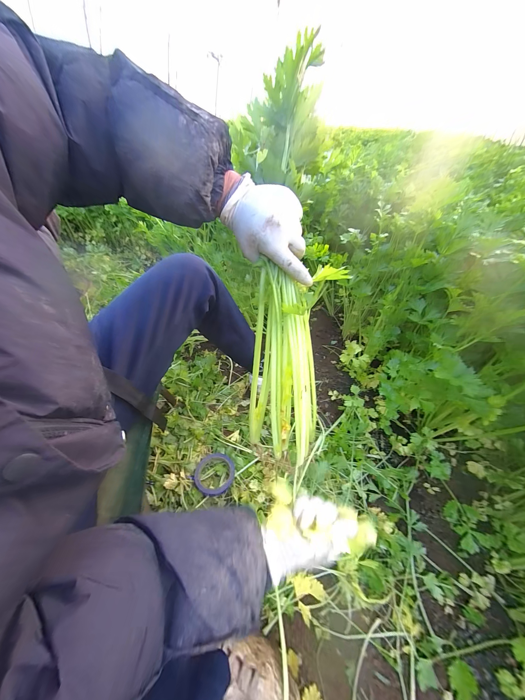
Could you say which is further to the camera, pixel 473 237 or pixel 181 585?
pixel 473 237

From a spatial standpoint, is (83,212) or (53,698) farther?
(83,212)

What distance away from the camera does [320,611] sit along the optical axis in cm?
43.6

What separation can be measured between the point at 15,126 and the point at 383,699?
2.890 ft

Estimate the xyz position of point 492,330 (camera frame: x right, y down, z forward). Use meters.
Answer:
(0.424, -0.035, 0.411)

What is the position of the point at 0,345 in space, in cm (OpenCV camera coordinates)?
(-15.3, -0.3, 13.1)

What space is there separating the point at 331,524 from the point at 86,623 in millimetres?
262

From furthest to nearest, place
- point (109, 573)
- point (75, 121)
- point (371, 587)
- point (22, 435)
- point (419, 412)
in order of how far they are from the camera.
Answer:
1. point (419, 412)
2. point (371, 587)
3. point (75, 121)
4. point (109, 573)
5. point (22, 435)

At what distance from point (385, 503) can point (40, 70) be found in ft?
2.925

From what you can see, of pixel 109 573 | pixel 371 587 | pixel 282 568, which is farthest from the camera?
pixel 371 587

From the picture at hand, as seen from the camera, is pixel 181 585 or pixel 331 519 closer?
pixel 181 585

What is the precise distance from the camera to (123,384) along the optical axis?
0.381 meters

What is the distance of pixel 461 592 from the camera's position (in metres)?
0.466

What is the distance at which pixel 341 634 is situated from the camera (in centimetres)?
41.8

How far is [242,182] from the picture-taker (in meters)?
0.285

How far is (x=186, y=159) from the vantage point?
238 millimetres

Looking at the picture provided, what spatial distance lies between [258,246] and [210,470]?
565mm

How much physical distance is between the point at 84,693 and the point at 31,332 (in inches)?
9.28

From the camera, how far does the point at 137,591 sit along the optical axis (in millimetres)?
204

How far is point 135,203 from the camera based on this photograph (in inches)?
11.63

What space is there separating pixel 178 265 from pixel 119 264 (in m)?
1.143

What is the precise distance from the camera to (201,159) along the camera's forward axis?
241 millimetres

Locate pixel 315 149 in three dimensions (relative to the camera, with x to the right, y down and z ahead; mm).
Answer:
(73, -277, 308)
